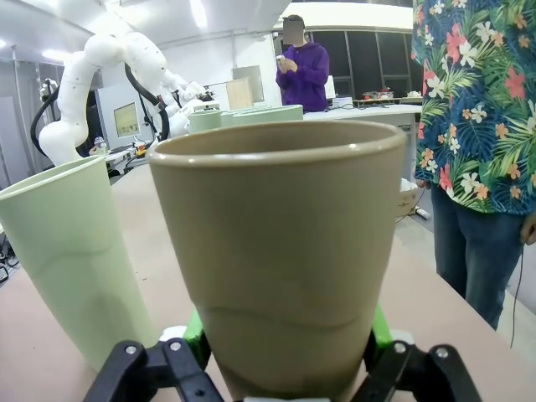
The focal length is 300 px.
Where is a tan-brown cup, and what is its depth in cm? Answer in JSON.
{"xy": [280, 213], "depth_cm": 6.1}
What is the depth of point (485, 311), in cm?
59.9
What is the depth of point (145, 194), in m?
0.703
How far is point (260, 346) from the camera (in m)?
0.082
